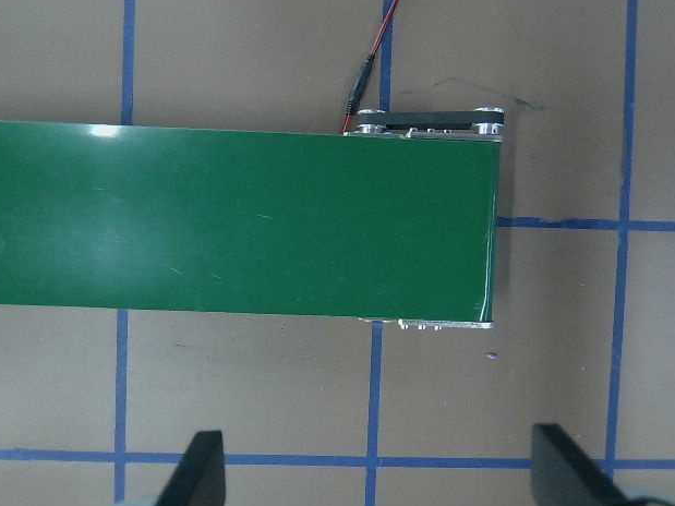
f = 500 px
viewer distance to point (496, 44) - 48.0 cm.
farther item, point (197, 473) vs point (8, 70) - Point (8, 70).
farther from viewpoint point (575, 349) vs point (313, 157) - Point (575, 349).
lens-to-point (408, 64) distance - 47.9 cm.
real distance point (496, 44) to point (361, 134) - 17.3 cm.
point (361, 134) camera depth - 42.7 cm.
